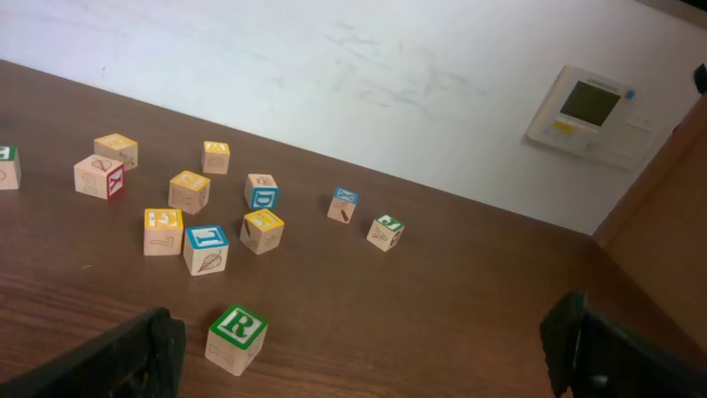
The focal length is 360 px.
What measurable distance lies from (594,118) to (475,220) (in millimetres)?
275

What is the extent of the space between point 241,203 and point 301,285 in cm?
14.0

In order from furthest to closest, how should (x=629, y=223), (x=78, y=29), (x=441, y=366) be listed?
1. (x=629, y=223)
2. (x=78, y=29)
3. (x=441, y=366)

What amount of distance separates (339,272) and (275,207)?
0.123m

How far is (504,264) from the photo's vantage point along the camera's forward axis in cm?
50.8

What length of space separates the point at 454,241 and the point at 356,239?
16.2 centimetres

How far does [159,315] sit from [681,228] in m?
0.765

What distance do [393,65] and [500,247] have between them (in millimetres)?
327

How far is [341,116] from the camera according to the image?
0.598 metres

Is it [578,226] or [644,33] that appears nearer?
[644,33]

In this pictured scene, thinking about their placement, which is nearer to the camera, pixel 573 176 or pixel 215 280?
pixel 215 280

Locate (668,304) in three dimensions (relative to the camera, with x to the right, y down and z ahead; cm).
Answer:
(50.1, 16.8, 55.8)

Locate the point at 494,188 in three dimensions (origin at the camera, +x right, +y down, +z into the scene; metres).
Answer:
(0.271, -0.018, 0.674)

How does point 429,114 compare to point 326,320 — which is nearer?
point 326,320

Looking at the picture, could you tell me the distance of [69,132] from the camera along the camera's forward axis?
17.24 inches

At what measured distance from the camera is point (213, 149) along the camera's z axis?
1.482ft

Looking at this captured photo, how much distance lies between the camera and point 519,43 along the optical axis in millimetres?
553

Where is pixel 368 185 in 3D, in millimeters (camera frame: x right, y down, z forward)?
(29, -21, 583)

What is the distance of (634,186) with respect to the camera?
675 millimetres

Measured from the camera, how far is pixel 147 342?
3.17 inches

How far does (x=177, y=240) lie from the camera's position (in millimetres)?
319

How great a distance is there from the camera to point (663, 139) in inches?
25.21

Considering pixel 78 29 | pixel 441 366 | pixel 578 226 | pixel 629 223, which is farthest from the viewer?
pixel 578 226
